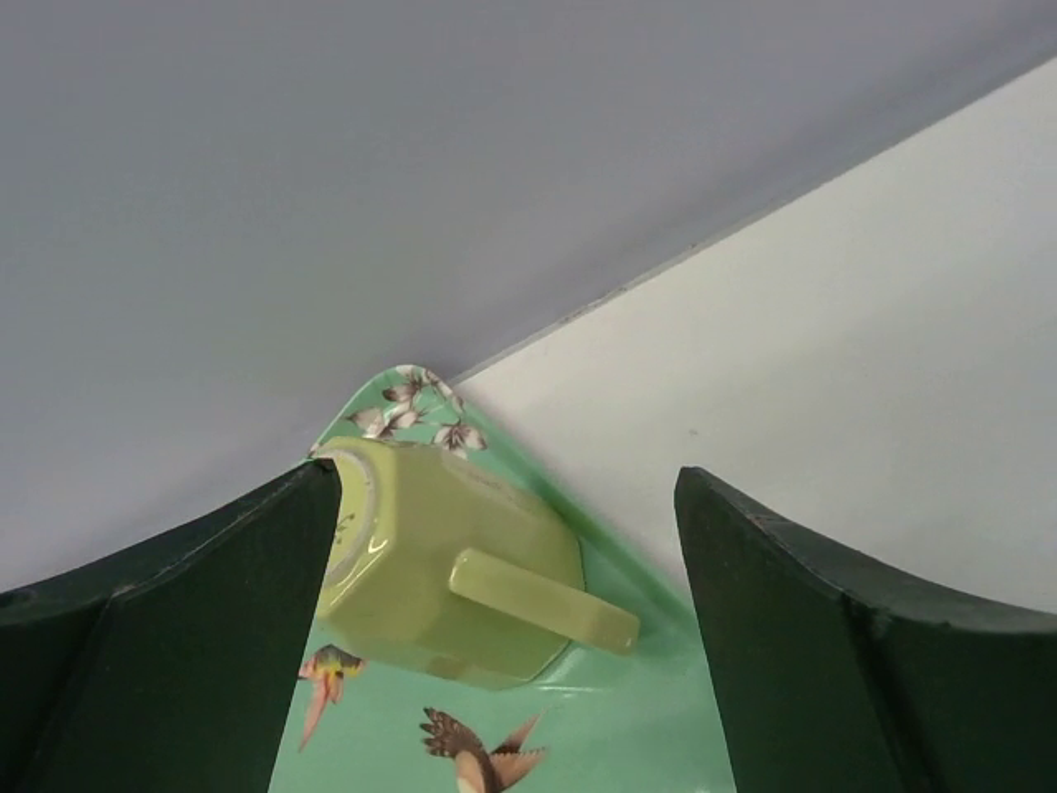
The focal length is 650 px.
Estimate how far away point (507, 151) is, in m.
0.28
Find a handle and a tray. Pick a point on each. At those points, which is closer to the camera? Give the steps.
Handle: at (547, 598), depth ≈ 20.9 cm
Tray: at (611, 736), depth ≈ 24.1 cm
Compare the depths: 20.9 < 24.1
Answer: handle
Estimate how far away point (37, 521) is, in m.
0.45
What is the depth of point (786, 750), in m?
0.09
